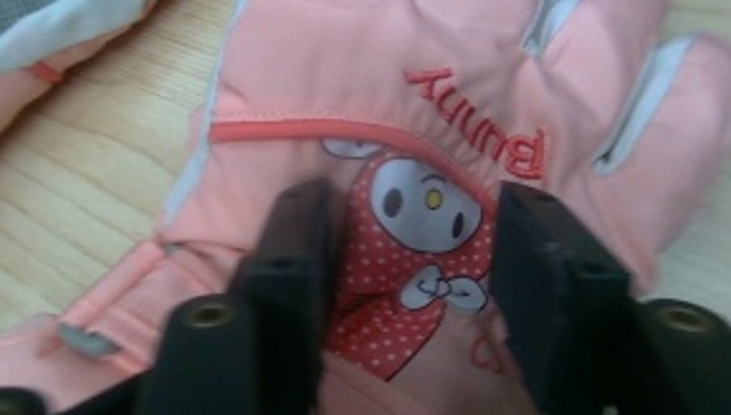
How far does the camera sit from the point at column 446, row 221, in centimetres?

10

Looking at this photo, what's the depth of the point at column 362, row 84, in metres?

0.11

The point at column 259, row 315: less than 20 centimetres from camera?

Yes

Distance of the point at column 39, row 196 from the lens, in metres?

0.15

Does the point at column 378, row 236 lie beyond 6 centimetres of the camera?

Yes

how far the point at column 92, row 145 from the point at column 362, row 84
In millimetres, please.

85

